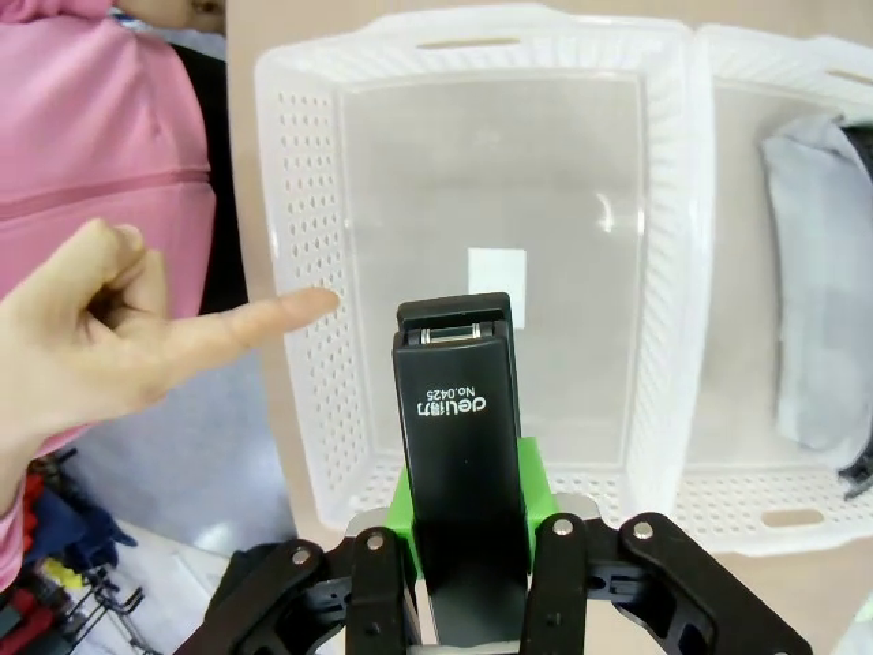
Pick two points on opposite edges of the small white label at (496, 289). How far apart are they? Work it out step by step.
True span ≈ 3.6 cm
Endpoints: (468, 289), (525, 289)
Span in pixels = 525 - 468 = 57 px
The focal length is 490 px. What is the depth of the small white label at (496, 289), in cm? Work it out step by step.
Depth = focal length * true span / span in pixels = 490 * 3.6 / 57 = 30.9 cm
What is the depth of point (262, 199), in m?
0.321
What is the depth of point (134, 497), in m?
1.971
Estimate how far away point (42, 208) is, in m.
0.252
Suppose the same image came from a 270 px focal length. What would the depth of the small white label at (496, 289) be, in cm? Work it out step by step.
Depth = focal length * true span / span in pixels = 270 * 3.6 / 57 = 17.1 cm
